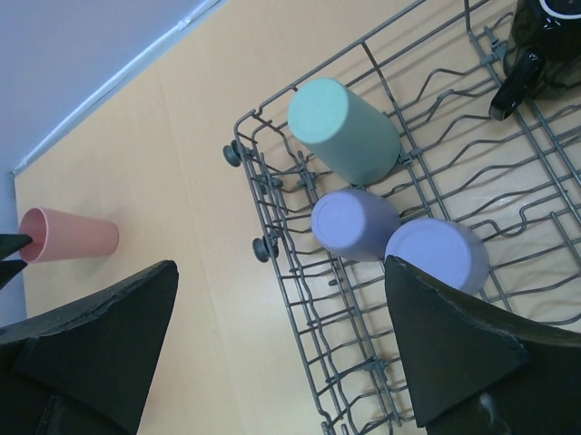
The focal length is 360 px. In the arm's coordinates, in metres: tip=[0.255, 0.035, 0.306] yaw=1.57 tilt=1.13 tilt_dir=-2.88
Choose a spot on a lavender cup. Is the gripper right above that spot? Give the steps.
Lavender cup: pixel (354, 222)
Where the gripper would land: (414, 278)
Gap right in the picture: about -0.024 m
Gap up in the picture: about 0.046 m
Picture right, in the arm's axes = (cos(yaw), sin(yaw)) = (cos(1.57), sin(1.57)) = (0.001, 1.000)
Picture up, in the arm's axes = (-sin(yaw), cos(yaw)) = (-1.000, 0.001)
Move = gap right * picture right + gap up * picture up = -0.024 * (0.001, 1.000) + 0.046 * (-1.000, 0.001) = (-0.046, -0.024) m
Target = tip + move = (0.255, 0.035) + (-0.046, -0.024) = (0.209, 0.011) m
Length of the move = sqrt((-0.046)^2 + (-0.024)^2) = 0.052 m
Lined up (within 0.02 m)? 0.052 >= 0.02, so no
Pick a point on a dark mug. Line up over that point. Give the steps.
Dark mug: pixel (541, 62)
Where the gripper would land: (414, 278)
Gap right in the picture: about 0.127 m
Gap up in the picture: about 0.163 m
Picture right, in the arm's axes = (cos(yaw), sin(yaw)) = (cos(1.57), sin(1.57)) = (0.001, 1.000)
Picture up, in the arm's axes = (-sin(yaw), cos(yaw)) = (-1.000, 0.001)
Move = gap right * picture right + gap up * picture up = 0.127 * (0.001, 1.000) + 0.163 * (-1.000, 0.001) = (-0.163, 0.127) m
Target = tip + move = (0.255, 0.035) + (-0.163, 0.127) = (0.092, 0.162) m
Length of the move = sqrt((-0.163)^2 + 0.127^2) = 0.207 m
Lined up already (within 0.02 m)? 0.207 >= 0.02, so no
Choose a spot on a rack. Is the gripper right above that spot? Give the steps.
Rack: pixel (503, 178)
Where the gripper would land: (414, 278)
Gap right in the picture: about 0.095 m
Gap up in the picture: about 0.097 m
Picture right, in the arm's axes = (cos(yaw), sin(yaw)) = (cos(1.57), sin(1.57)) = (0.001, 1.000)
Picture up, in the arm's axes = (-sin(yaw), cos(yaw)) = (-1.000, 0.001)
Move = gap right * picture right + gap up * picture up = 0.095 * (0.001, 1.000) + 0.097 * (-1.000, 0.001) = (-0.097, 0.095) m
Target = tip + move = (0.255, 0.035) + (-0.097, 0.095) = (0.158, 0.130) m
Length of the move = sqrt((-0.097)^2 + 0.095^2) = 0.136 m
Lined up (within 0.02 m)? 0.136 >= 0.02, so no
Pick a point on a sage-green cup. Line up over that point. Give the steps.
Sage-green cup: pixel (341, 129)
Where the gripper would land: (414, 278)
Gap right in the picture: about -0.023 m
Gap up in the picture: about 0.122 m
Picture right, in the arm's axes = (cos(yaw), sin(yaw)) = (cos(1.57), sin(1.57)) = (0.001, 1.000)
Picture up, in the arm's axes = (-sin(yaw), cos(yaw)) = (-1.000, 0.001)
Move = gap right * picture right + gap up * picture up = -0.023 * (0.001, 1.000) + 0.122 * (-1.000, 0.001) = (-0.122, -0.023) m
Target = tip + move = (0.255, 0.035) + (-0.122, -0.023) = (0.133, 0.012) m
Length of the move = sqrt((-0.122)^2 + (-0.023)^2) = 0.124 m
Lined up already (within 0.02 m)? 0.124 >= 0.02, so no
